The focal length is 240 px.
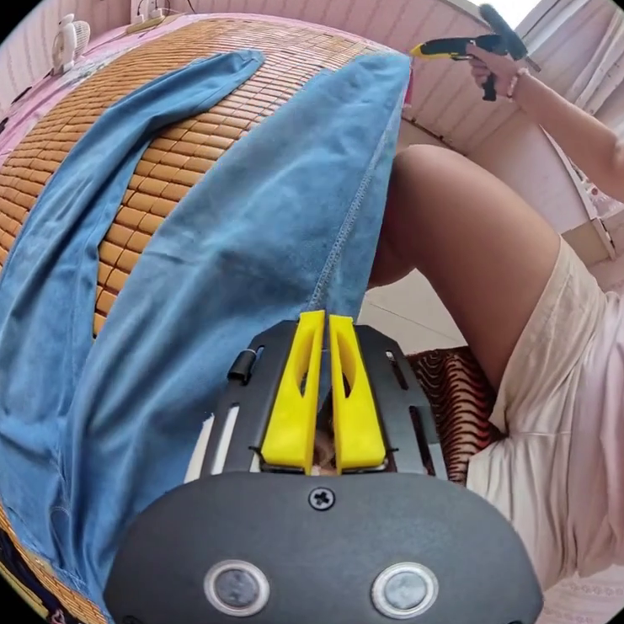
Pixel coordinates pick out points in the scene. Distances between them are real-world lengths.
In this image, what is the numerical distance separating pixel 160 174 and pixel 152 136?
0.300 feet

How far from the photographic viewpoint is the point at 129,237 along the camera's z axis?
217 millimetres

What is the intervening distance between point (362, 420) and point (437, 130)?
6.251 feet

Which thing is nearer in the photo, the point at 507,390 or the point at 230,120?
the point at 507,390

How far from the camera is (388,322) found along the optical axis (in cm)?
86.5

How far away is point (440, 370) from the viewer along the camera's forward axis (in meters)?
0.30

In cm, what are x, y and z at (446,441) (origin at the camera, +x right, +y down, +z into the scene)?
(17.4, 17.1, 25.2)

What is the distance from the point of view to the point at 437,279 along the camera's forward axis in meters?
0.28

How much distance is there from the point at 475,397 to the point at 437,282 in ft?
0.55

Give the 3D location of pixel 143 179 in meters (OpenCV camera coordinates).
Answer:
(-0.222, -0.169, 0.238)

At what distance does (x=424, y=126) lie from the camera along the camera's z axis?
124.1 centimetres

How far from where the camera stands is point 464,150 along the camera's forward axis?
1.22 m

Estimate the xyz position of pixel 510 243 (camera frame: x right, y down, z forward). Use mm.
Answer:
(219, -77, 200)

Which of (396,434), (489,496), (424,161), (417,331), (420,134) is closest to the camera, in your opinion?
(396,434)

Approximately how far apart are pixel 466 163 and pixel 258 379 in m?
0.35

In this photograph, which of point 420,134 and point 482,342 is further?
point 420,134

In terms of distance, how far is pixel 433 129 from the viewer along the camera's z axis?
121.3cm

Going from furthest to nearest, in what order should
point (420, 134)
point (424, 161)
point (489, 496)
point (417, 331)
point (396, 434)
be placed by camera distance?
point (420, 134), point (417, 331), point (424, 161), point (489, 496), point (396, 434)

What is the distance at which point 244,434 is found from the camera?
6.6 cm

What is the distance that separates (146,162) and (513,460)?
0.61 m

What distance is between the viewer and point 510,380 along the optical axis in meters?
0.21

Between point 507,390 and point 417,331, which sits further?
point 417,331

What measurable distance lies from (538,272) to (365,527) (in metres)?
0.29
